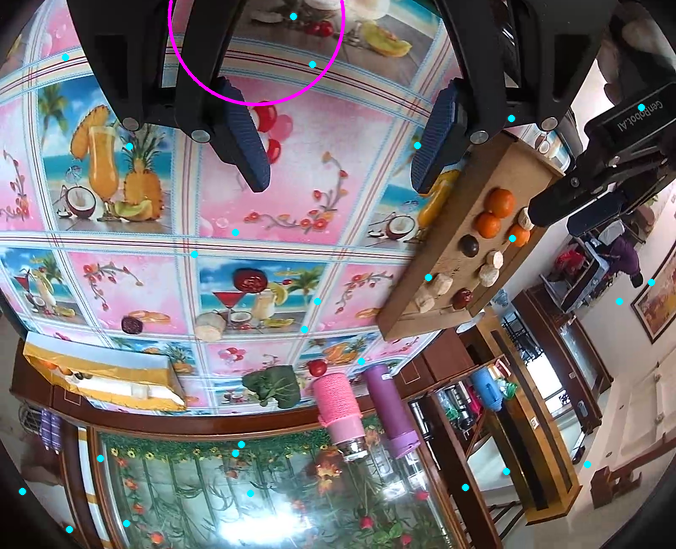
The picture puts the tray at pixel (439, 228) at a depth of 9.8 inches.
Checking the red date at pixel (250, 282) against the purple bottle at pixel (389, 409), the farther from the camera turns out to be the purple bottle.
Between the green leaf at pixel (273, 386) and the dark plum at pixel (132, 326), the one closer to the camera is the dark plum.
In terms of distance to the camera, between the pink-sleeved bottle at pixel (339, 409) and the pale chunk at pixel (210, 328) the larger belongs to the pink-sleeved bottle.
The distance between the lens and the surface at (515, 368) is 69.5 inches.
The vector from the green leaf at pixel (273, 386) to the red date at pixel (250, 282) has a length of 10.5 inches.
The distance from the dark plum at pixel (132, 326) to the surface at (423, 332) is 15.7 inches.
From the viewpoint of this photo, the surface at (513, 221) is 12.2 inches away.
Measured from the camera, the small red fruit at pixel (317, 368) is 16.1 inches away.
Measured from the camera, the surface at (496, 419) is 63.6 inches away.
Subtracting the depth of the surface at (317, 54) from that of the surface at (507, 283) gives 98.1 inches.
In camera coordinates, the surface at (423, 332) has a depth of 15.0 inches.
